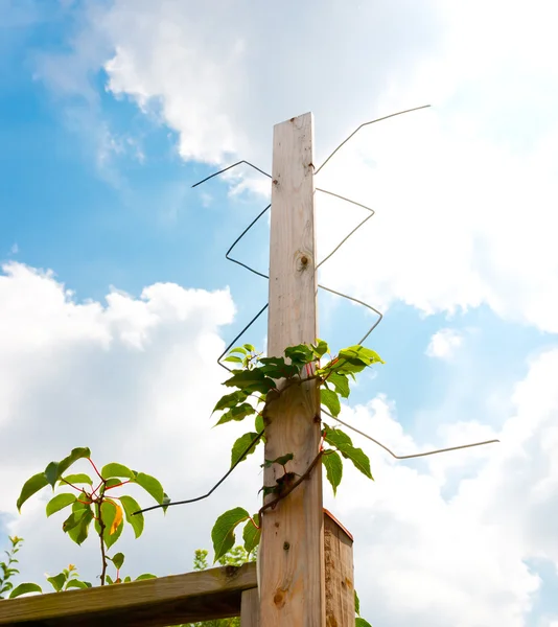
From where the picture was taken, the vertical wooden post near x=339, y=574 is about 127.0 cm away.
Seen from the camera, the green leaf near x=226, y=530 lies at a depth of 139.1 cm.
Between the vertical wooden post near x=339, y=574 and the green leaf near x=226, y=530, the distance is 20.4 cm.
